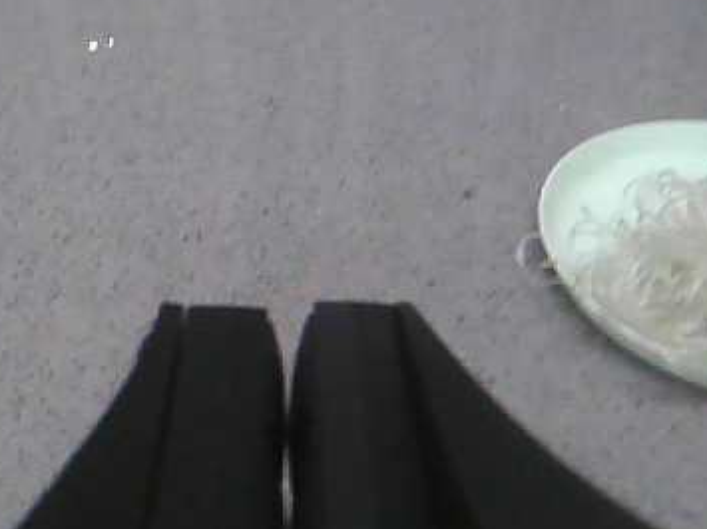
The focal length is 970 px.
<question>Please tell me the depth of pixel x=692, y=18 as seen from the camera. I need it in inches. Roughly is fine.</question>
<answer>26 inches.</answer>
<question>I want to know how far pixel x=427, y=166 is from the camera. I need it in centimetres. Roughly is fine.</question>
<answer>53 centimetres.</answer>
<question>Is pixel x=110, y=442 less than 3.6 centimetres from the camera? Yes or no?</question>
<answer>No.</answer>
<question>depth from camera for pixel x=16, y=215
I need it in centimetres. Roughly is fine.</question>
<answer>50 centimetres.</answer>
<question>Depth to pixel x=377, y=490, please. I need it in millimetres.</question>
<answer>89 millimetres.</answer>
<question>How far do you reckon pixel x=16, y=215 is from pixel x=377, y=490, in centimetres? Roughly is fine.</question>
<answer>44 centimetres.</answer>
